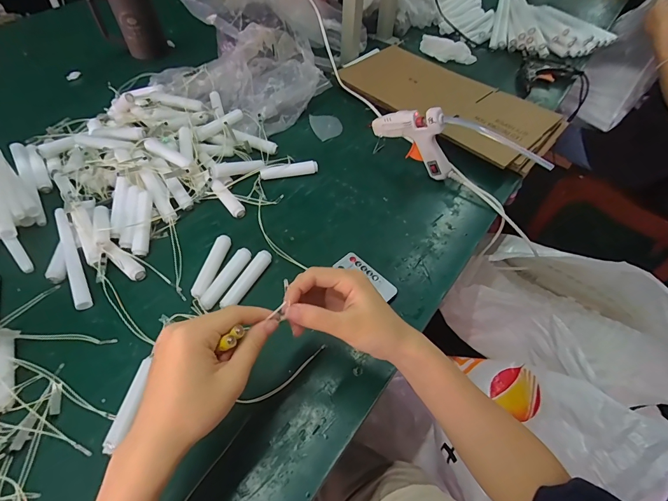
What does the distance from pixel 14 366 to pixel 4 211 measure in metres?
0.209

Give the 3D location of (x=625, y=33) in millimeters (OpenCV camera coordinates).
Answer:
(888, -663, 1094)

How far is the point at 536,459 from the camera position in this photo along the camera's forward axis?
0.322m

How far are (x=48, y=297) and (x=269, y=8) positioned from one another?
61.9 cm

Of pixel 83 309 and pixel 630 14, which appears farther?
pixel 630 14

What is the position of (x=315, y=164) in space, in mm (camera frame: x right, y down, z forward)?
(-30, -137, 574)

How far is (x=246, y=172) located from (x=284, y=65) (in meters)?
0.240

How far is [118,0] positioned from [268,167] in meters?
0.537

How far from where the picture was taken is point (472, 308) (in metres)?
0.679

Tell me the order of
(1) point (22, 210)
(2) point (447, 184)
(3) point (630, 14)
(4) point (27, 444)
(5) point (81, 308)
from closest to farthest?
1. (4) point (27, 444)
2. (5) point (81, 308)
3. (1) point (22, 210)
4. (2) point (447, 184)
5. (3) point (630, 14)

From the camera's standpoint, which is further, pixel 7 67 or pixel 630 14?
pixel 630 14

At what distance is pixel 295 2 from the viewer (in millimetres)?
812

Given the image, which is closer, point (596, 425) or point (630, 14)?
point (596, 425)

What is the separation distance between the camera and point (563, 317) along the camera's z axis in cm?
75.1

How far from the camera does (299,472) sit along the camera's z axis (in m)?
0.330

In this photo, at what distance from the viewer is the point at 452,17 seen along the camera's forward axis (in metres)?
1.004

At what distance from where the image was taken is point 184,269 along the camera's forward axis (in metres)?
0.462

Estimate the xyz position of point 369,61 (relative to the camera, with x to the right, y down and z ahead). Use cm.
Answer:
(7.6, -40.2, 76.2)

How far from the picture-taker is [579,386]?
53.3cm

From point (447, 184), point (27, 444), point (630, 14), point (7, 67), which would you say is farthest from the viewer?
point (630, 14)

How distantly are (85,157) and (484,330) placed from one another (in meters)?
0.768

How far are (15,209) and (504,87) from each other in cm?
94.2

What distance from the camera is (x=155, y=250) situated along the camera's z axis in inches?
18.80
